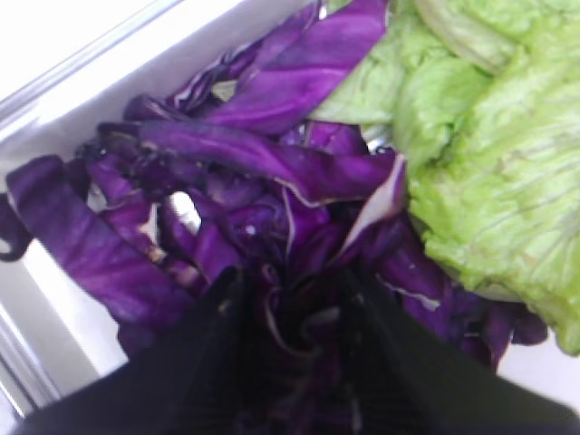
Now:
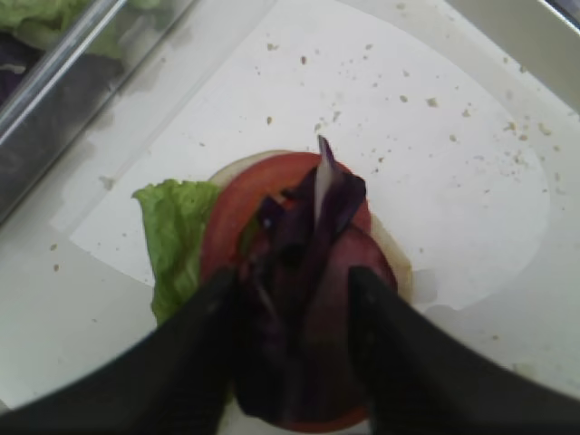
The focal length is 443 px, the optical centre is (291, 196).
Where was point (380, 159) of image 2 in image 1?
out of view
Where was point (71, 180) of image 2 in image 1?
hidden
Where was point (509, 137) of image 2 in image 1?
out of view
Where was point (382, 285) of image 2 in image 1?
on the gripper
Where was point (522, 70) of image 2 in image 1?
out of view
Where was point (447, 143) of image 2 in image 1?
out of view
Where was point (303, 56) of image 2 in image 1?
out of view
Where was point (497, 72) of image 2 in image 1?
out of view
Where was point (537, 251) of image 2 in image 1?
out of view
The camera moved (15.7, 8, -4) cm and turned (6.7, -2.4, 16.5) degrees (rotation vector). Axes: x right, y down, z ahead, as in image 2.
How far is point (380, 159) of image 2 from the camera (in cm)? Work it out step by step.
Match in image 1: out of view, so can't triangulate
Estimated depth ≈ 17.2 cm
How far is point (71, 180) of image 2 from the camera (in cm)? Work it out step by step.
Match in image 1: hidden, so can't triangulate
Estimated depth ≈ 17.7 cm
